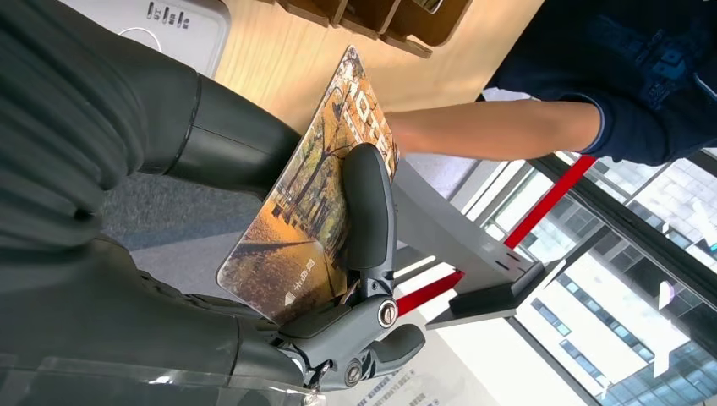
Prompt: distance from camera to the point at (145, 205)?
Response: Its depth is about 127.2 cm.

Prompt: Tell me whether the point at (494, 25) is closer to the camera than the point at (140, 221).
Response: Yes

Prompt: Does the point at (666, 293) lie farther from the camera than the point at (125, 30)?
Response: Yes

